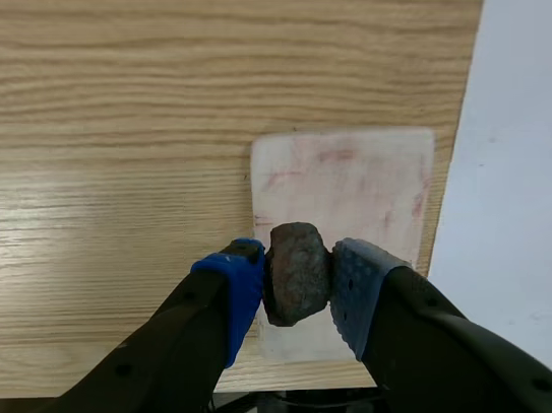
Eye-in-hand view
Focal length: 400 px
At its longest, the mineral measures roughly 3 centimeters.
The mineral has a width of 2 centimeters.
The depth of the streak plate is 14 centimeters.
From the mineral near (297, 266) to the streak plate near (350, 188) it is 4 centimeters.
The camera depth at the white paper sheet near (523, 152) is 15 centimeters.
